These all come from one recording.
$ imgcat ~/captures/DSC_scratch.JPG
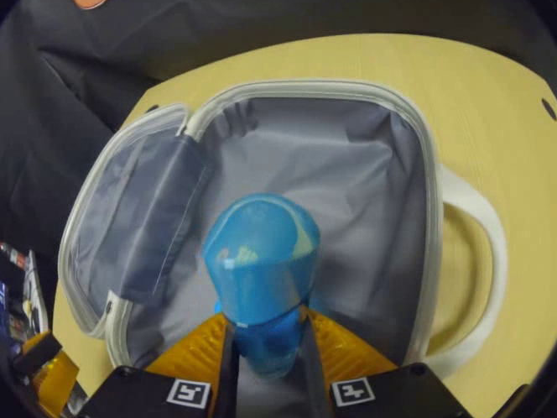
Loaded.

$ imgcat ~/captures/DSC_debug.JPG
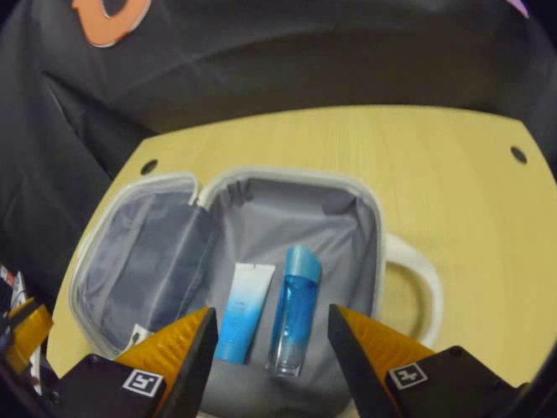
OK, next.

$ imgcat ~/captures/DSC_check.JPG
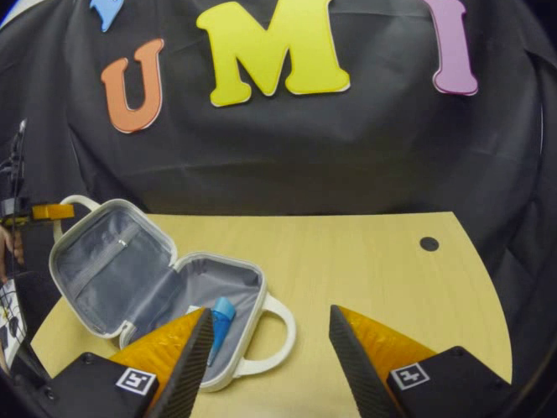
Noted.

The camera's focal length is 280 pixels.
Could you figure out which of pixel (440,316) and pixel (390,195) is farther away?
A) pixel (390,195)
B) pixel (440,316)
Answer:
A) pixel (390,195)
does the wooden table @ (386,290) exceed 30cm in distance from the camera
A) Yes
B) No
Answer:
A) Yes
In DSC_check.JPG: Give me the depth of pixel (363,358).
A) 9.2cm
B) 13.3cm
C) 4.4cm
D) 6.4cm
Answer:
A) 9.2cm
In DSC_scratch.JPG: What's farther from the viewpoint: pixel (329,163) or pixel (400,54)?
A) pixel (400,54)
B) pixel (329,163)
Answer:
A) pixel (400,54)
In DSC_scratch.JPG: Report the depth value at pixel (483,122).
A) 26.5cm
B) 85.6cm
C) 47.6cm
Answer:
A) 26.5cm
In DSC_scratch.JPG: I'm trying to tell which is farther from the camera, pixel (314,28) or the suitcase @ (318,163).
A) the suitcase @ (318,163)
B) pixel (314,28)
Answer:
B) pixel (314,28)
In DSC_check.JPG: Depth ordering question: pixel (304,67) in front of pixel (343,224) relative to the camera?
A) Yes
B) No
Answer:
A) Yes
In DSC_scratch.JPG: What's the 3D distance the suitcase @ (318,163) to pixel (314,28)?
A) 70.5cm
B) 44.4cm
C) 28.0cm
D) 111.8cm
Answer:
B) 44.4cm
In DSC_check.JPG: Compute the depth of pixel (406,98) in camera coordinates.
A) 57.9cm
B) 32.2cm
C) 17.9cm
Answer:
A) 57.9cm
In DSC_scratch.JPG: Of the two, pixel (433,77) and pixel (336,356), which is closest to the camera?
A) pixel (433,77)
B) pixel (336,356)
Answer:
B) pixel (336,356)
